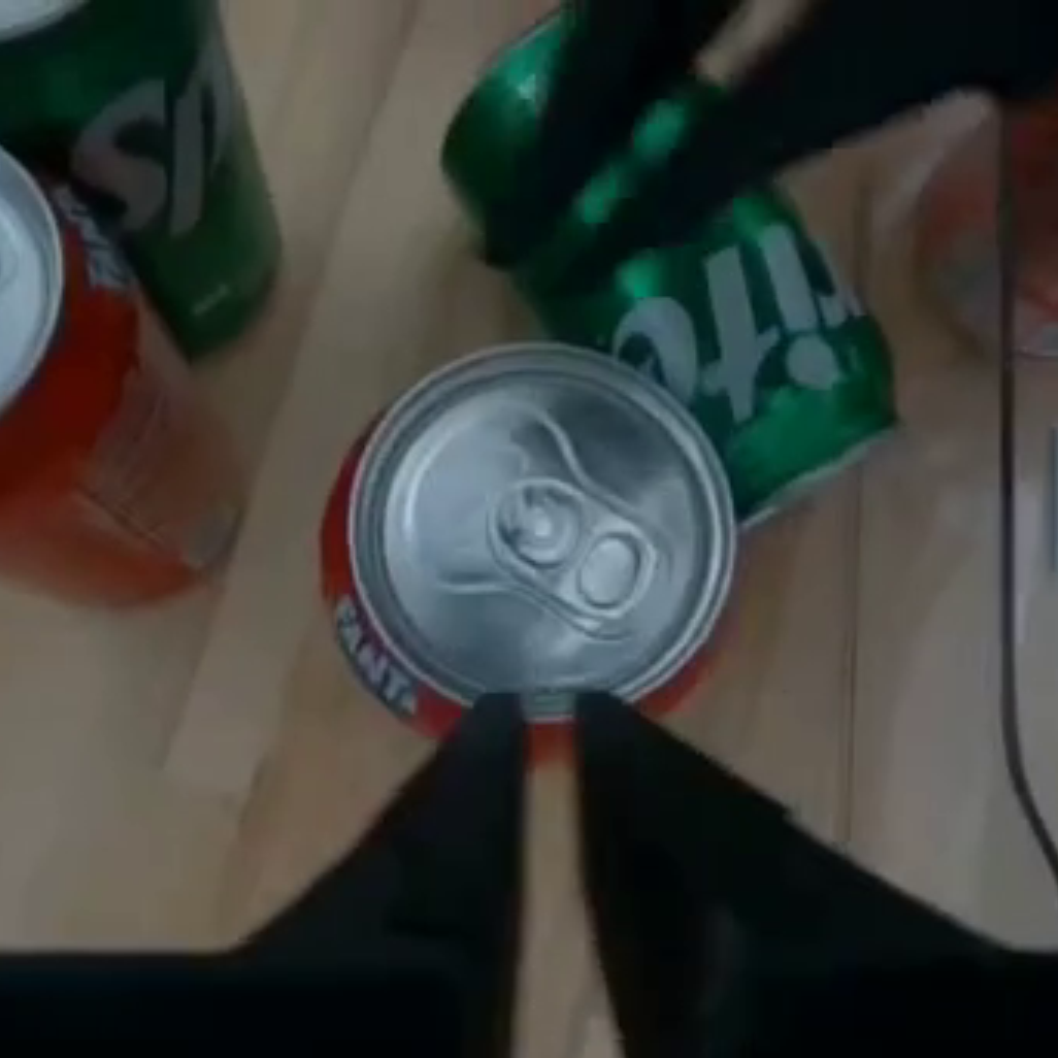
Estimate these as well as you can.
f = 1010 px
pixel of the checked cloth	No checked cloth in view.
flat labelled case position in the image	Not visible.
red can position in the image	(536, 558)
